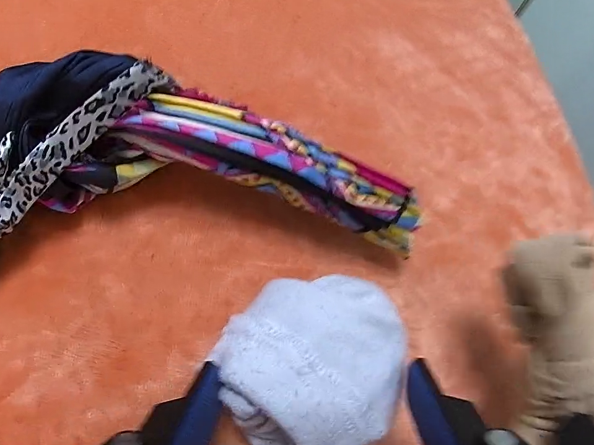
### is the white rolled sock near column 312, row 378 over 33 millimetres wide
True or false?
True

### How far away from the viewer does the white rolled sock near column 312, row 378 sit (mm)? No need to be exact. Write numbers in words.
One hundred five millimetres

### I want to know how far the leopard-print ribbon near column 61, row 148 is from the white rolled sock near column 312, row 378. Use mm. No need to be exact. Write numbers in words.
One hundred fifteen millimetres

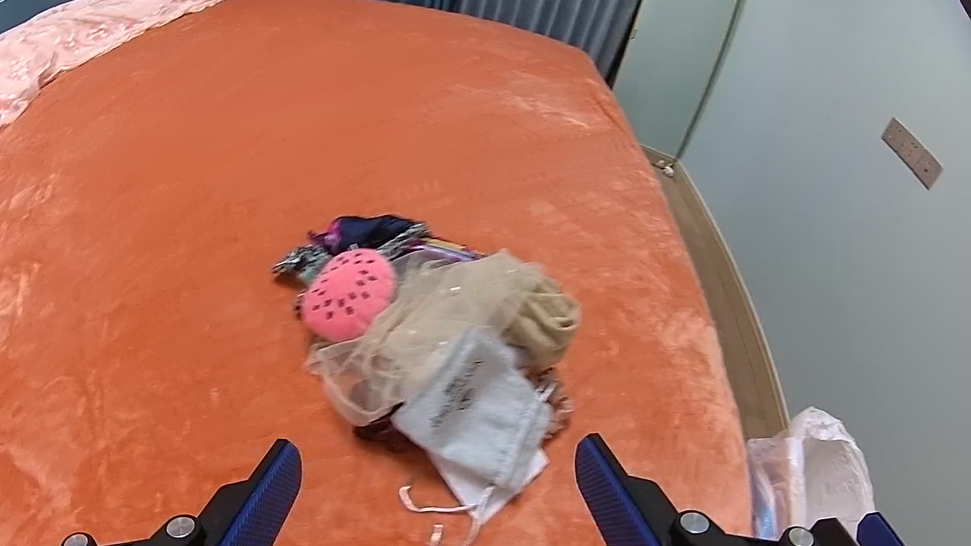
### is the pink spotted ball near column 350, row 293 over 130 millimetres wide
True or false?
False

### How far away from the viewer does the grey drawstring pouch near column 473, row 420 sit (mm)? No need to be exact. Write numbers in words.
Two hundred fifty-two millimetres

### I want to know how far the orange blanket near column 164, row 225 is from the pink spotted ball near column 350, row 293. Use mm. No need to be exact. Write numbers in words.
Two hundred fifty-one millimetres

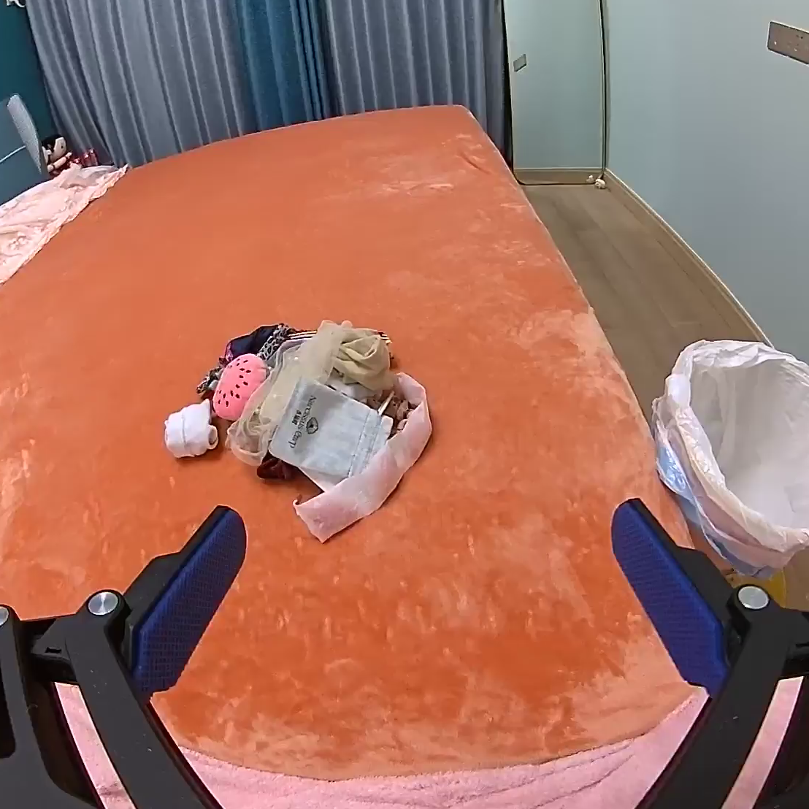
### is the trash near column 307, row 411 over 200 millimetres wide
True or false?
False

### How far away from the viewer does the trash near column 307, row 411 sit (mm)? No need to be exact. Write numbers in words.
Three hundred eighty-five millimetres

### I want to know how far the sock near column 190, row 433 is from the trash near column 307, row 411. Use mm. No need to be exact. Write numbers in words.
One hundred thirty-nine millimetres

